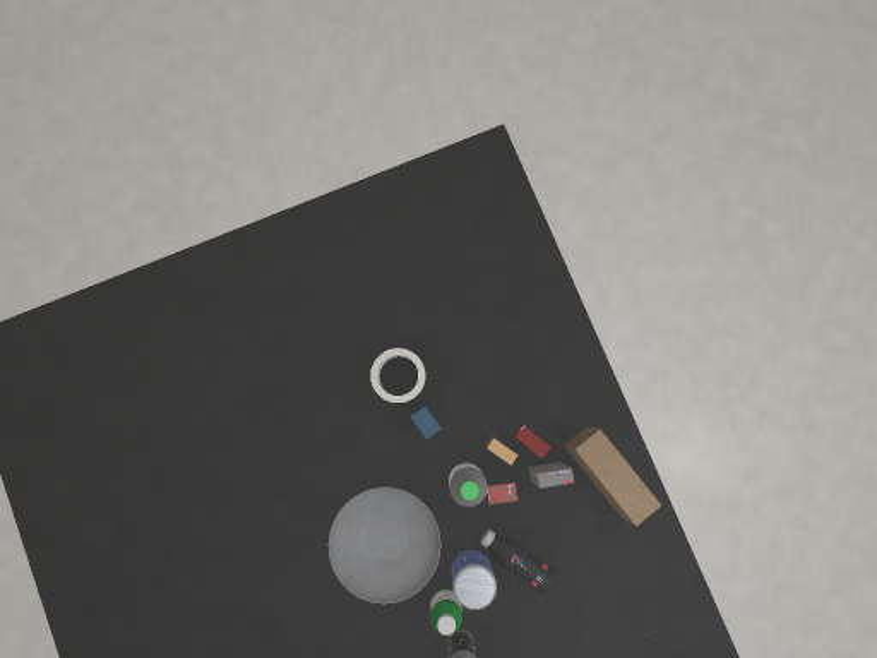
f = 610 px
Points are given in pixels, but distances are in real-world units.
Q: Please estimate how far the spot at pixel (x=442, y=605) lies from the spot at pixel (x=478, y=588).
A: 0.07 m.
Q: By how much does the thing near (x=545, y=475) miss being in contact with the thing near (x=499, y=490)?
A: 0.03 m.
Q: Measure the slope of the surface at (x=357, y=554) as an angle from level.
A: 27°.
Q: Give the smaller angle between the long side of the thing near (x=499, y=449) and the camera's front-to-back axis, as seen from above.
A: 56°.
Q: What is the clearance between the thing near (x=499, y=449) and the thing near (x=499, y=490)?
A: 0.03 m.
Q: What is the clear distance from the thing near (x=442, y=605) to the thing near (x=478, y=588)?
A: 0.01 m.
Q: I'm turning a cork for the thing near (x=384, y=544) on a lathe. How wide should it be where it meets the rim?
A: 0.20 m.
